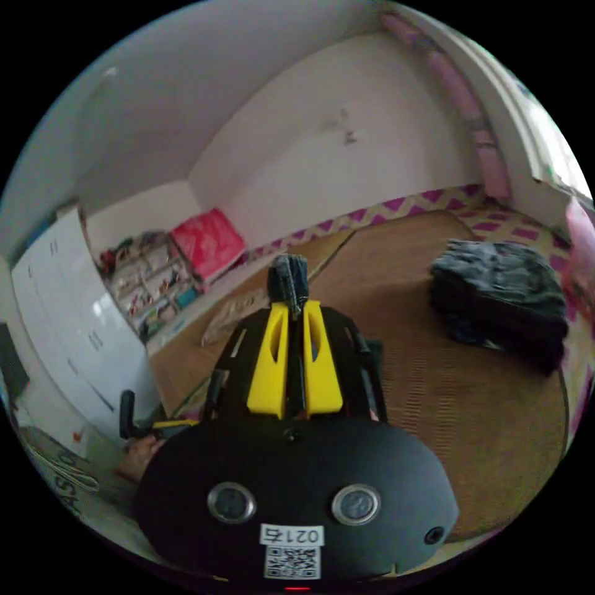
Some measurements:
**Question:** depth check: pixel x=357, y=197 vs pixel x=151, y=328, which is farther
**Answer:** Pixel x=151, y=328

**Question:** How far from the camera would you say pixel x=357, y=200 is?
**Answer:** 6 feet

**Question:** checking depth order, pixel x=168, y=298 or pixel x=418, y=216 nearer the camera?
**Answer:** Pixel x=418, y=216

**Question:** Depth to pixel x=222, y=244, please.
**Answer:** 9 feet

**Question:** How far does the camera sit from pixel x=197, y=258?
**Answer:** 8 feet

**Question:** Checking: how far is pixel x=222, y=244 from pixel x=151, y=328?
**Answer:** 6 feet

